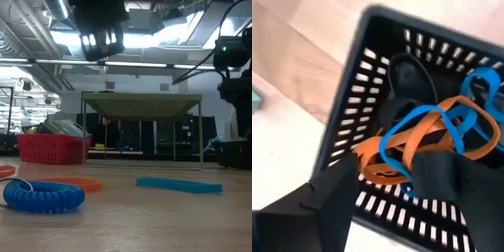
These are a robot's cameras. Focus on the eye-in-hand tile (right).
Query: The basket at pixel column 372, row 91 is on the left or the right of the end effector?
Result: left
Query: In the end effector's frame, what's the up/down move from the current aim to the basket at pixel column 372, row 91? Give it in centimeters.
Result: up 2.3 centimetres
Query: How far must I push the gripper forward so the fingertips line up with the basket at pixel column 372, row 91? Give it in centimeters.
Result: 5.4 centimetres
